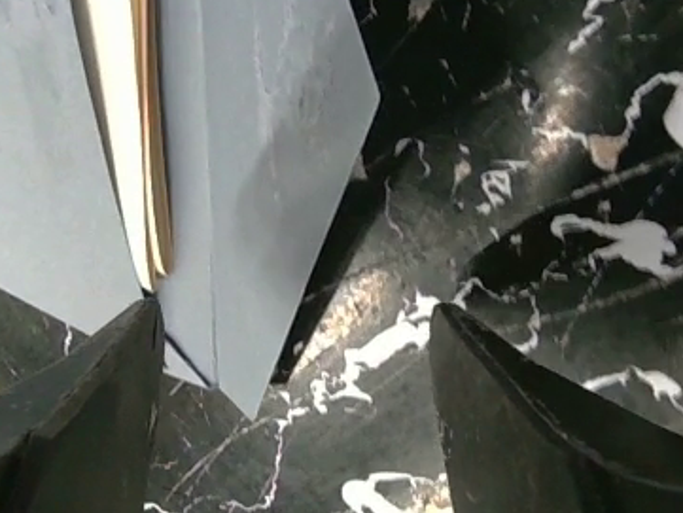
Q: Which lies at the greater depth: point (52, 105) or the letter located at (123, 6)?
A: point (52, 105)
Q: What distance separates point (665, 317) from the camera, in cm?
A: 13.5 centimeters
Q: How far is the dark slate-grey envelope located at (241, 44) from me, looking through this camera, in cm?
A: 14.5 centimeters
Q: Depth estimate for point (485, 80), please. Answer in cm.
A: 12.9 centimeters
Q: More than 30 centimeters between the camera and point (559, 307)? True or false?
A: false
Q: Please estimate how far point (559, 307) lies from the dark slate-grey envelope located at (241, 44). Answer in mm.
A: 80 millimeters
